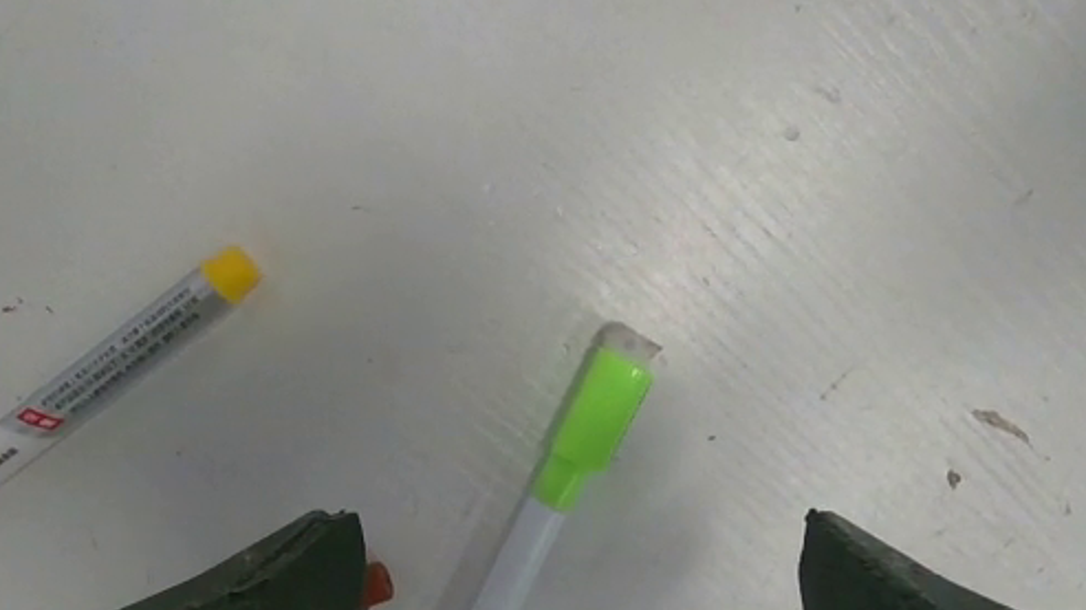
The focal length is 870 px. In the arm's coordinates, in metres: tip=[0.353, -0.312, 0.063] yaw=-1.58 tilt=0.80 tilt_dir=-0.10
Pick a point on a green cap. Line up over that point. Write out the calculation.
Green cap: pixel (615, 384)
Going straight down, the gripper lands at: (564, 498)
Gap right in the picture ≈ 0.010 m
Gap up in the picture ≈ 0.024 m
Picture right, in the arm's axes = (cos(yaw), sin(yaw)) = (cos(-1.58), sin(-1.58)) = (-0.009, -1.000)
Picture up, in the arm's axes = (-sin(yaw), cos(yaw)) = (1.000, -0.009)
Move = gap right * picture right + gap up * picture up = 0.010 * (-0.009, -1.000) + 0.024 * (1.000, -0.009) = (0.024, -0.010) m
New position = tip + move = (0.353, -0.312) + (0.024, -0.010) = (0.377, -0.322) m
Distance to move = sqrt(0.024^2 + (-0.010)^2) = 0.026 m
Already lined up (within 0.02 m)? 0.026 >= 0.02, so no
